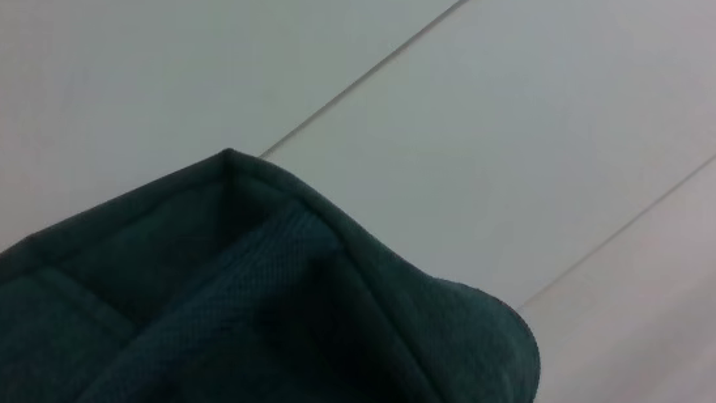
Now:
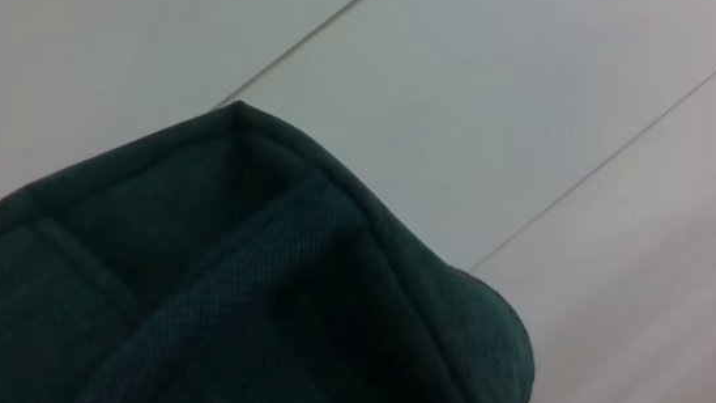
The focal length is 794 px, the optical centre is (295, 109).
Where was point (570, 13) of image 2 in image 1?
[638, 46]
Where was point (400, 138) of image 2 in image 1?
[447, 183]
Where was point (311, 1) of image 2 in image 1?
[350, 53]
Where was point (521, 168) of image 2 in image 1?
[580, 204]
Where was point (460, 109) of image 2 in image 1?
[514, 150]
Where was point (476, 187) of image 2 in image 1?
[529, 227]
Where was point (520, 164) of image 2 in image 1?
[578, 200]
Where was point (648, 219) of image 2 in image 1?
[714, 244]
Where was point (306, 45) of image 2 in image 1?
[344, 97]
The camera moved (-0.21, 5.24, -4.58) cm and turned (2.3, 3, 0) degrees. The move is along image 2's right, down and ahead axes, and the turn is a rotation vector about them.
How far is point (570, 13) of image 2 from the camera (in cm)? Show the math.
Match in image 1: (638, 46)
Lens distortion: small
Corrected for the turn = (638, 46) rotated by (-2.3, -3, 0) degrees = (589, 79)
Shift in y = 79 − 13 = 66 px
Pixels from centre = 79 − 109 = -30 px
Depth = (focal length × move down − pixels from centre × move ahead) / shift = (794 × 5.24 − (-30) × (-4.58)) / 66 = (4160.56 − 137.4) / 66 = 4023.16 / 66 = 61.0 cm
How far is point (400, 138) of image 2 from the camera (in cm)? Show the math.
Match in image 1: (447, 183)
Lens distortion: small
Corrected for the turn = (447, 183) rotated by (-2.3, -3, 0) degrees = (405, 215)
Shift in y = 215 − 138 = 77 px
Pixels from centre = 215 − 109 = 106 px
Depth = (focal length × move down − pixels from centre × move ahead) / shift = (794 × 5.24 − 106 × (-4.58)) / 77 = (4160.56 − (-485.48)) / 77 = 4646.04 / 77 = 60.3 cm
